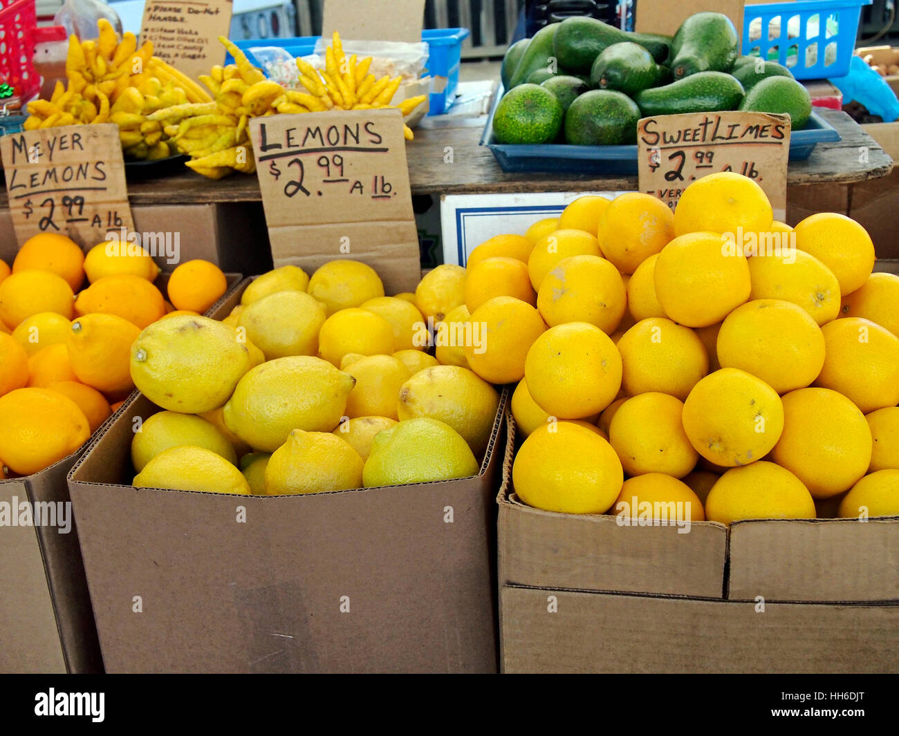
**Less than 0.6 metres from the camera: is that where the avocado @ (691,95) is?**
No

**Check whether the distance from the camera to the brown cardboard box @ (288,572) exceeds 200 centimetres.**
No

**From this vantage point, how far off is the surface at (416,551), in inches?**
31.4 inches

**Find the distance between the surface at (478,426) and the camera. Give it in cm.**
89.5 centimetres

